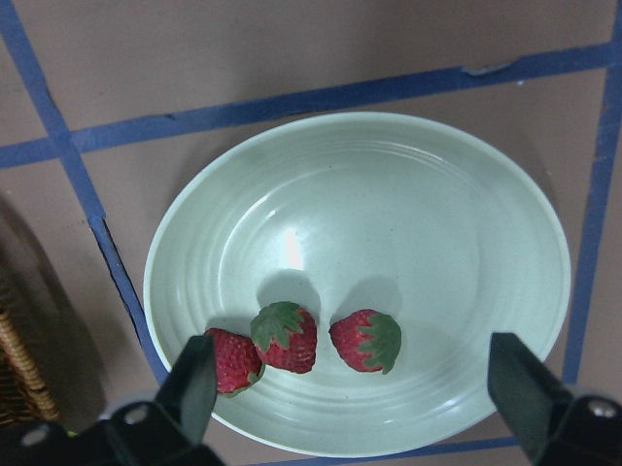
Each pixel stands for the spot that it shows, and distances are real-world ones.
The spot at (501, 444) and the spot at (89, 43) are 12.8 in apart.
The distance from the camera to the spot at (89, 43) is 7.1 in.
Comparing the spot at (491, 416) and the spot at (490, 182), the smaller distance from the camera belongs to the spot at (490, 182).
The spot at (501, 444) sits 11.8 in from the camera.
Along the camera's viewing axis, the spot at (201, 301) is 8.9 in out.
The camera sees the spot at (60, 350) at a depth of 10.1 in.
As far as I can tell, the spot at (333, 351) is 9.8 in from the camera.
